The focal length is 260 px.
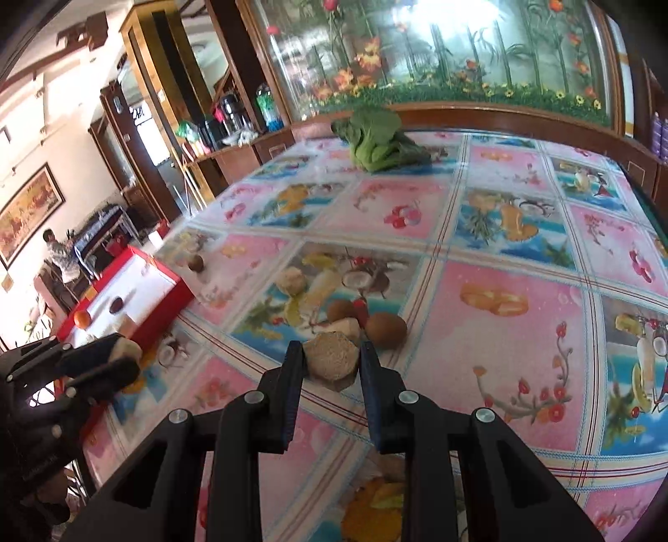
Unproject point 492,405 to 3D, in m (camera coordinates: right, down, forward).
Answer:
(0.090, 0.069, 0.111)

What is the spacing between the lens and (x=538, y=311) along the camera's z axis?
0.137m

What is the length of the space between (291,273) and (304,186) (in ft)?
0.763

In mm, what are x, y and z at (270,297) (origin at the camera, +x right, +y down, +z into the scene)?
(-55, 14, 228)

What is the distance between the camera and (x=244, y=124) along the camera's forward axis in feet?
4.733

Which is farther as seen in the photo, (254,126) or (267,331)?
(254,126)

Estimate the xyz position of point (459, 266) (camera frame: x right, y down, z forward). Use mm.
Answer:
(103, -13, 189)

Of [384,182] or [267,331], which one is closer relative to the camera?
[267,331]

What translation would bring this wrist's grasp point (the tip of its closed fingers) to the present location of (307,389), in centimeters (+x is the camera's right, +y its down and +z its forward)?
(-1.6, 3.2, 2.5)

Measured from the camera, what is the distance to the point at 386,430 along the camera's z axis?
6.8 cm

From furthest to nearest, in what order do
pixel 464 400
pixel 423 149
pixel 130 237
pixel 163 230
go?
pixel 130 237, pixel 163 230, pixel 423 149, pixel 464 400

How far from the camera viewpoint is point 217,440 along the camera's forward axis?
0.186ft

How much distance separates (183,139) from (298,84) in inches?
42.96

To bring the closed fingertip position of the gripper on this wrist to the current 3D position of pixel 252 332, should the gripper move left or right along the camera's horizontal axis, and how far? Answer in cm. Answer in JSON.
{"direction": "left", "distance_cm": 6.6}

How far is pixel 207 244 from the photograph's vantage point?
0.353m

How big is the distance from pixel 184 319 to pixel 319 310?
0.154m

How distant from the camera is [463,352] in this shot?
0.140 meters

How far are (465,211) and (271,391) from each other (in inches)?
9.88

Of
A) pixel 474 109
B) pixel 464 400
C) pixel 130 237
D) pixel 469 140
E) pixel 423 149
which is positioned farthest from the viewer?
pixel 130 237

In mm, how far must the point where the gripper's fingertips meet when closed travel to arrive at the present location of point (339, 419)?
44

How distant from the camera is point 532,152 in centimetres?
28.7

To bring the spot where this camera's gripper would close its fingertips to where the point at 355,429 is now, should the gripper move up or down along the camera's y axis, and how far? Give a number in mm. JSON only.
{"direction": "down", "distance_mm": 47}

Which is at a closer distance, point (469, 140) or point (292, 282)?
point (292, 282)

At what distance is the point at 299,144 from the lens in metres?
0.625

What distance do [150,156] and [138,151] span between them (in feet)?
0.684

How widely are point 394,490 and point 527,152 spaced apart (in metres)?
0.475

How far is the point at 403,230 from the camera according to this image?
0.793 ft
